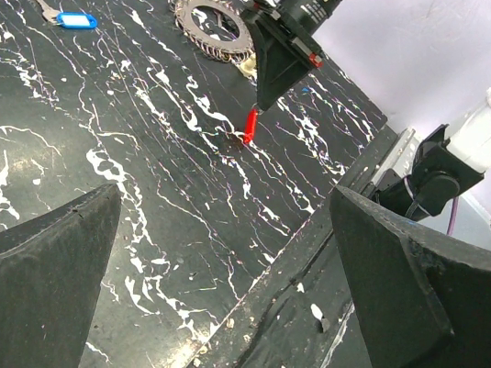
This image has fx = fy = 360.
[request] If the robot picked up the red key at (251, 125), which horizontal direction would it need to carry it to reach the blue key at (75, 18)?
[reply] left
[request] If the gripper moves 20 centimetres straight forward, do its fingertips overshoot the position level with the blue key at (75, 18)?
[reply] no
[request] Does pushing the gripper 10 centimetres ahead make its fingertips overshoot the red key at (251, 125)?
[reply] no
